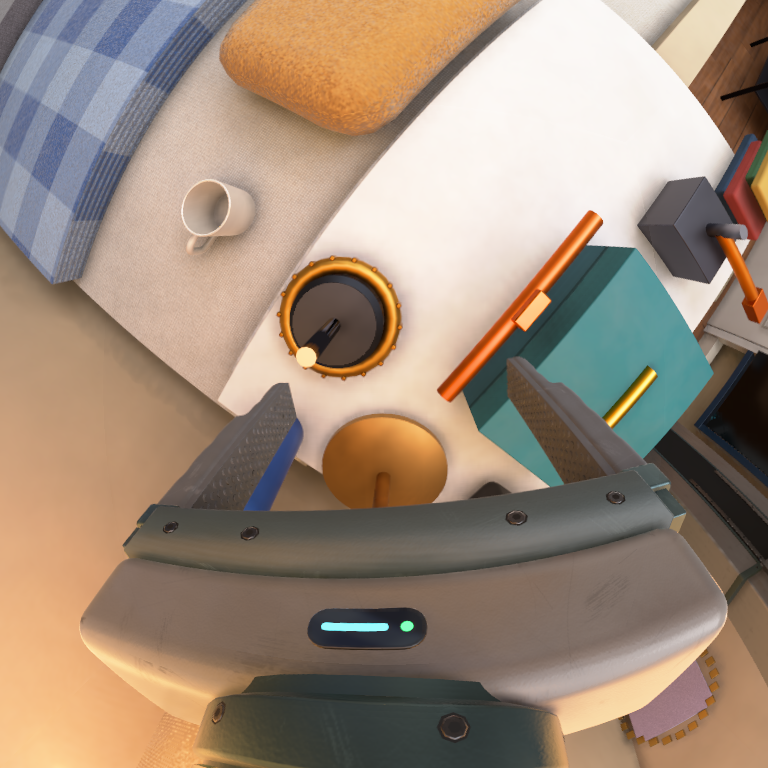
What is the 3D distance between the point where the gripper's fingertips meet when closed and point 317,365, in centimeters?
22.5

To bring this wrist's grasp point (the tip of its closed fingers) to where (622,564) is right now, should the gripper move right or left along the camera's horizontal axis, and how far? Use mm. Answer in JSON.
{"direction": "right", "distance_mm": 34}

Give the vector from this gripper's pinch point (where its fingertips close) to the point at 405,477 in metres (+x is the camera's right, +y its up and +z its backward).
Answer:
(0.021, -0.127, -0.276)

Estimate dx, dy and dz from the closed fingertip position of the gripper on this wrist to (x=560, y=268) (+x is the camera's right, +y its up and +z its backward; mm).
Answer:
(156, 111, -86)

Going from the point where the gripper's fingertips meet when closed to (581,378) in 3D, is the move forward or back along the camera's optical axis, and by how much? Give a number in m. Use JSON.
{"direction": "forward", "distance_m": 0.103}

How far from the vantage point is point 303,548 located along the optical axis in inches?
2.65

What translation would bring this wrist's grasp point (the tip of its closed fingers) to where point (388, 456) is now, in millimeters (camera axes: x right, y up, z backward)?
(-2, -94, -264)

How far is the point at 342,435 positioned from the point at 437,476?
0.145 meters

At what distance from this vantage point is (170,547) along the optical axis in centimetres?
6.8

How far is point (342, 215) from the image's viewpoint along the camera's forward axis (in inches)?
15.23

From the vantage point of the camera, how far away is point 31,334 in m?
0.407

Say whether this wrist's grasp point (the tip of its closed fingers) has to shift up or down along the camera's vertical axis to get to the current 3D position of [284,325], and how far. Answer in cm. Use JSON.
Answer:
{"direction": "up", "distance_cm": 7.1}

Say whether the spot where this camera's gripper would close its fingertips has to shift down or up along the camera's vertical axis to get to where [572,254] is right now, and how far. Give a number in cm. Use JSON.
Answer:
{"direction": "up", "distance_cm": 12.4}

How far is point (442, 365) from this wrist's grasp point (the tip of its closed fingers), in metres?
0.251

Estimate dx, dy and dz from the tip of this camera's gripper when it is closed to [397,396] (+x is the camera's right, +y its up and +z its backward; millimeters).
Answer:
(9, -13, -259)

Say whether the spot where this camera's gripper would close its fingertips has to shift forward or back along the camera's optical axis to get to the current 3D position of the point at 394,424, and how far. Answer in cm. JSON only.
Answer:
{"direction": "forward", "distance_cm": 25.3}

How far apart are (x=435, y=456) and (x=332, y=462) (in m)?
0.143

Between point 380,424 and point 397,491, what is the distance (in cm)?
10.9

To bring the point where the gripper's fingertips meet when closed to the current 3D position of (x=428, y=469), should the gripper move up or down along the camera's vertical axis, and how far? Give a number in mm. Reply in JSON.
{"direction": "down", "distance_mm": 114}

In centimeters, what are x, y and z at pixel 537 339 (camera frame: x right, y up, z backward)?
(15.7, 4.5, -34.0)
